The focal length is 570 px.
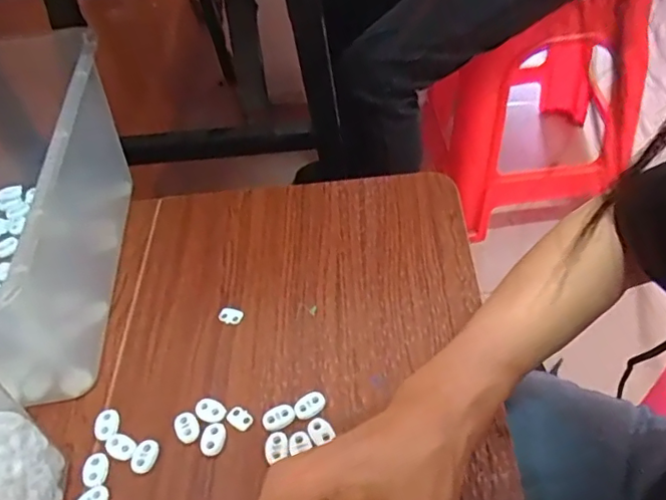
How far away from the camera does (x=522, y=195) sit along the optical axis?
106.4 centimetres

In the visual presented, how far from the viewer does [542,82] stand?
134.5cm

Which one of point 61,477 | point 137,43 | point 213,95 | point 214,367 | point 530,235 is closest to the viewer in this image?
point 61,477

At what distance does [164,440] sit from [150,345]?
8.6cm

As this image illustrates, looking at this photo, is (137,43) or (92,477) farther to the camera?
(137,43)

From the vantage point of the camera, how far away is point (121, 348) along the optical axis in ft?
1.50

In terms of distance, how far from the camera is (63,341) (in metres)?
0.46

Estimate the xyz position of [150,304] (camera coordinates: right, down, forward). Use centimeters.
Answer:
(-15.1, 4.6, 48.5)

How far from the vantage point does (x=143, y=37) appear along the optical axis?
52.96 inches

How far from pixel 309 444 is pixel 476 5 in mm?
667

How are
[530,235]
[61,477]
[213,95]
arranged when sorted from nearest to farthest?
[61,477], [530,235], [213,95]

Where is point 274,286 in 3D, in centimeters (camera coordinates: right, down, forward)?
(-4.9, 3.1, 47.9)

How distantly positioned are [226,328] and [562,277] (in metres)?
0.26

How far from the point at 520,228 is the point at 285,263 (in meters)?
0.80

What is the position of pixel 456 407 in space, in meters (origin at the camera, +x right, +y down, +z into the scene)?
(0.060, 0.076, 0.266)

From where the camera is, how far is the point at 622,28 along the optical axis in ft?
2.93

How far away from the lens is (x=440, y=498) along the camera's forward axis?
0.23 metres

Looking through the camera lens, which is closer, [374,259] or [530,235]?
[374,259]

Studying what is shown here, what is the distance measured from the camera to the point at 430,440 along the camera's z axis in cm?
24.8

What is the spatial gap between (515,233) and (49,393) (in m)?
0.96

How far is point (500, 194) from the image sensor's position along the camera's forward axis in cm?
106.0

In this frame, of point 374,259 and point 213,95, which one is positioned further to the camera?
point 213,95

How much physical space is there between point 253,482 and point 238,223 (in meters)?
0.24
